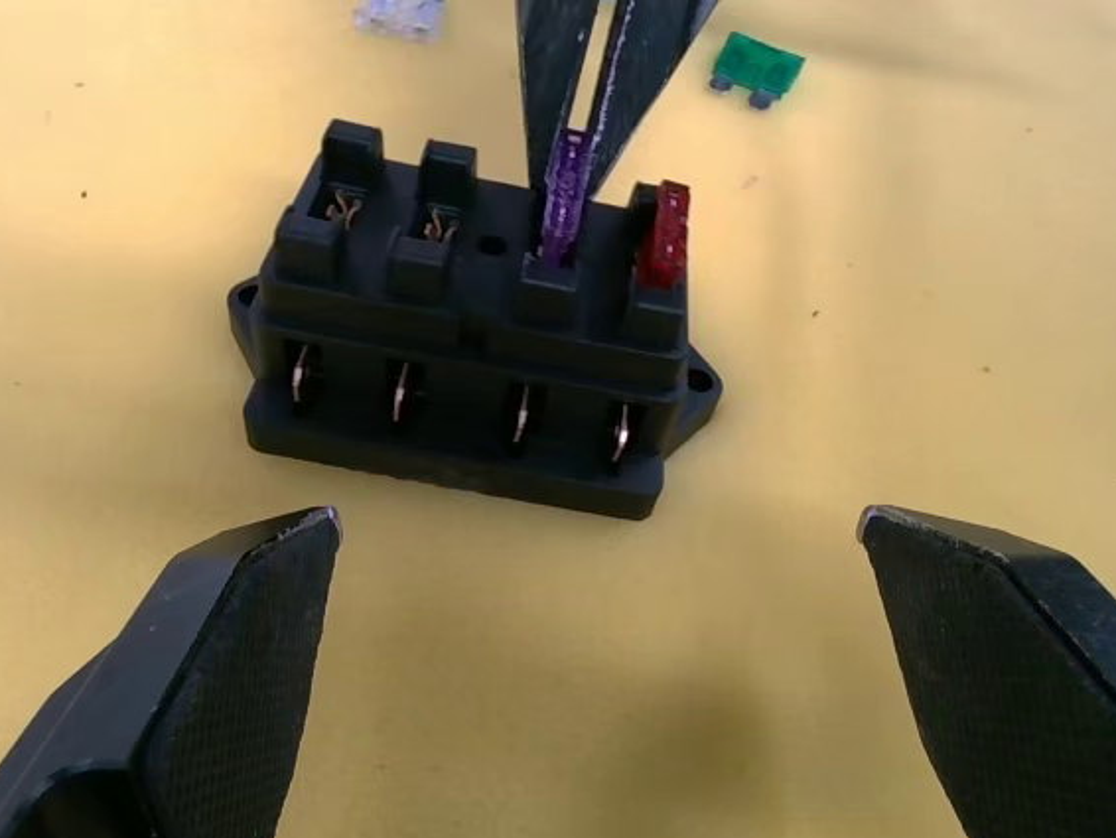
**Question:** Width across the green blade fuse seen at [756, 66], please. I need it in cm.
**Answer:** 1.2 centimetres

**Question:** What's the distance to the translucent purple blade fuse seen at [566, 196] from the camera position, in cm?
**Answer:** 11.5 centimetres

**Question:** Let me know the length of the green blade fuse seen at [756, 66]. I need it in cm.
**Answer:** 1.9 centimetres

